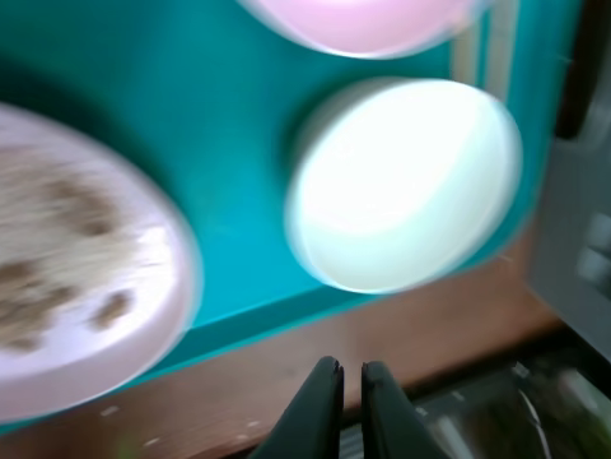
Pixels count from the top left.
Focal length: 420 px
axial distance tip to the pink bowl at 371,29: 10.4 centimetres
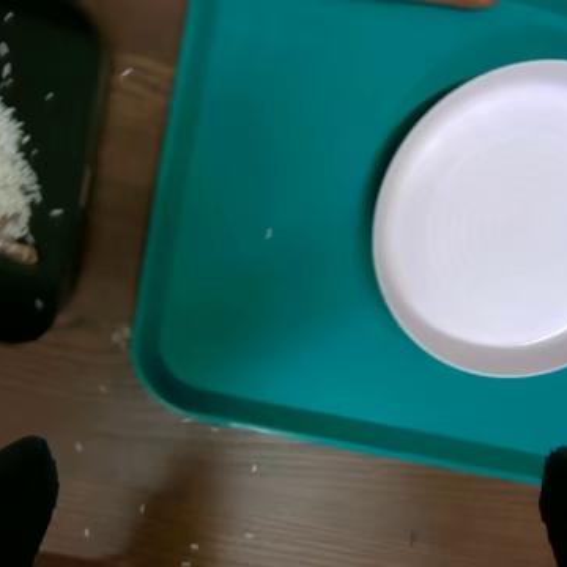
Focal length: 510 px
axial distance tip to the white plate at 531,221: 23.3 centimetres
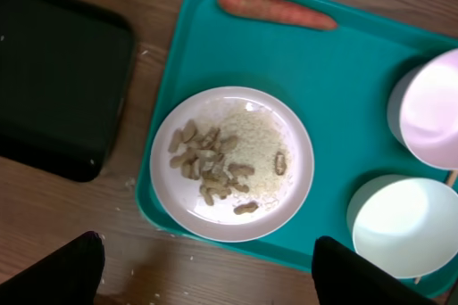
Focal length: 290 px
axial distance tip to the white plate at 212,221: 21.4 centimetres
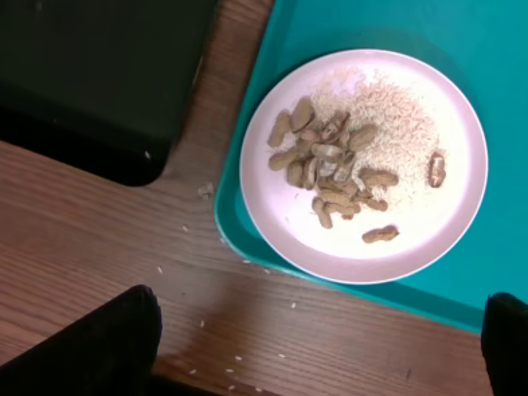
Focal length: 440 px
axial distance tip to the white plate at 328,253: 22.0 centimetres
